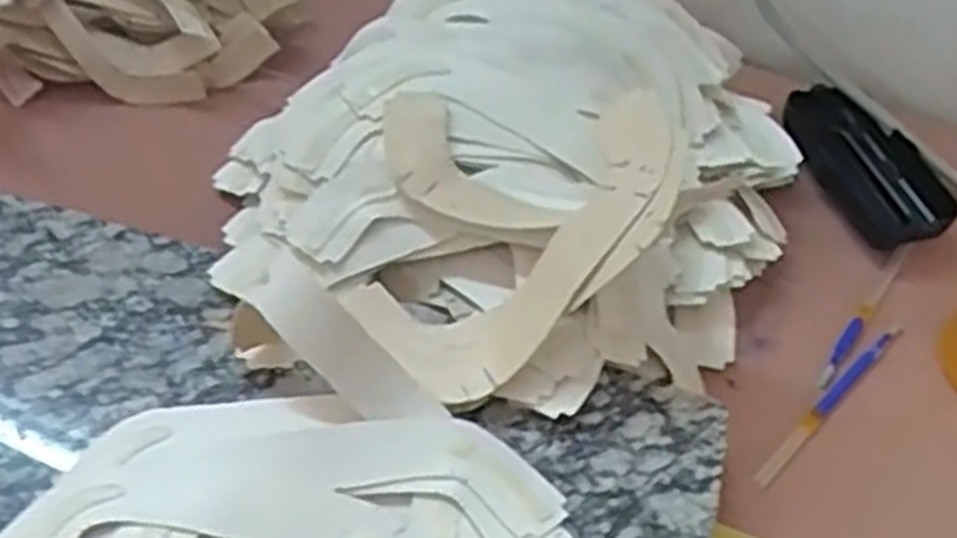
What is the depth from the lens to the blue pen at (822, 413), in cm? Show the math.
Opposite edges: (894, 327), (758, 484)
Physical span parallel to the image plane ≈ 9.6 cm
Span in pixels = √((894 − 758)² + (484 − 327)²) = 208 px
Focal length ≈ 990 px
Distance from the camera = focal length × physical span ÷ span in pixels = 990 × 9.6 ÷ 208 = 45.7 cm
